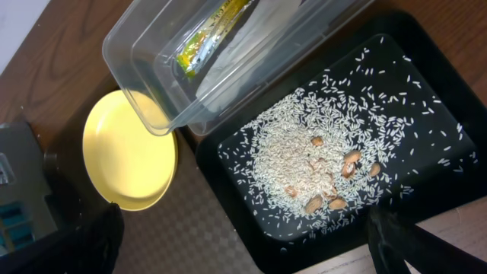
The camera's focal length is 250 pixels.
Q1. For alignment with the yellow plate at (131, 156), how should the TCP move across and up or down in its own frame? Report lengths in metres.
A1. Left 0.179 metres; down 0.123 metres.

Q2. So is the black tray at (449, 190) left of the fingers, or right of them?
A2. Right.

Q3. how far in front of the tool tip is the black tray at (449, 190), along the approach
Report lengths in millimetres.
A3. 129 millimetres.

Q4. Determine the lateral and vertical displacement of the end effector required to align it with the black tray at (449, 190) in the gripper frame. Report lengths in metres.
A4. Right 0.207 metres; down 0.080 metres.

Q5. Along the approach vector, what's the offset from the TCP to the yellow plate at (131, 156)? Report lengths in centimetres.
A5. 27.3 centimetres.

